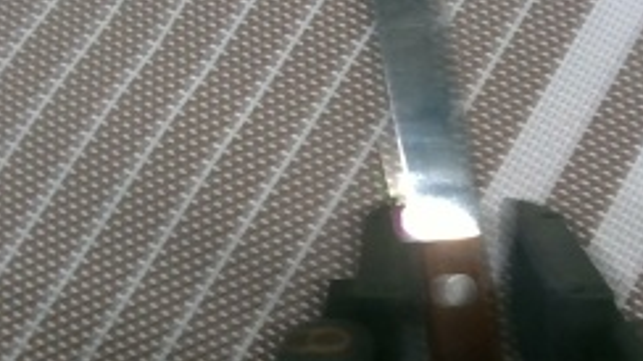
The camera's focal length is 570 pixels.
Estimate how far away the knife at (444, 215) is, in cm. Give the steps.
Real span ≈ 1.3 cm
Edges: (399, 223), (479, 209)
Span in pixels = √((479 - 399)² + (223 - 209)²) = 81 px
Depth = focal length × real span / span in pixels = 570 × 1.3 / 81 = 9.1 cm
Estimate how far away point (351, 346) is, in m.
0.070
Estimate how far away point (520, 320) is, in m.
0.087
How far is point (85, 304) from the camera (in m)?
0.112
